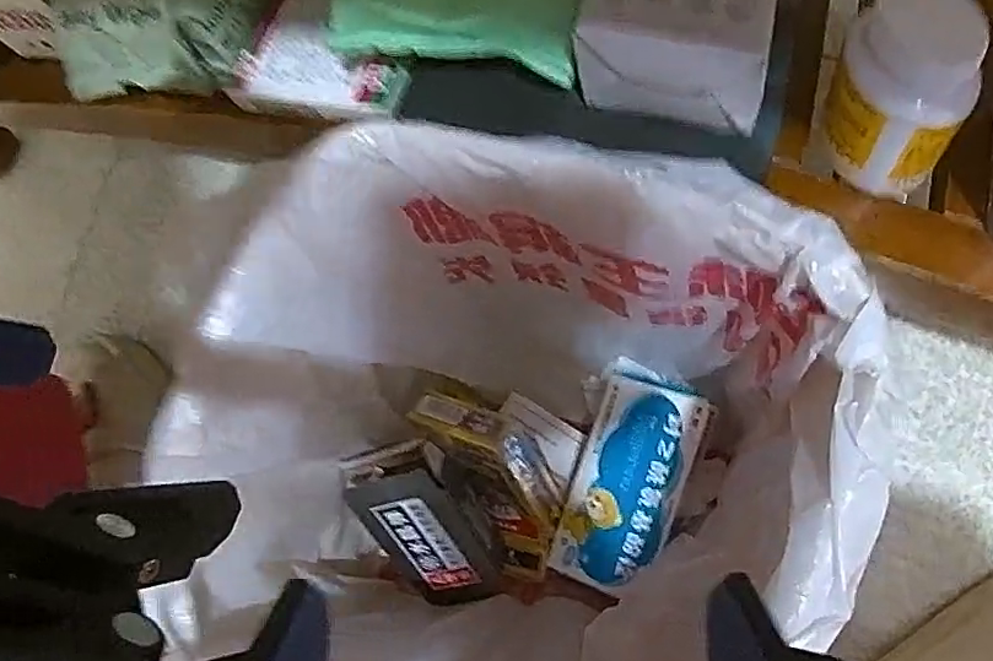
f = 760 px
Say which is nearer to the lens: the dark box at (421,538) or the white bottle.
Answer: The white bottle.
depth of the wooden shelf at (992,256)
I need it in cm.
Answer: 25.9 cm.
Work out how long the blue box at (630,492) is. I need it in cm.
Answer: 11.4 cm.
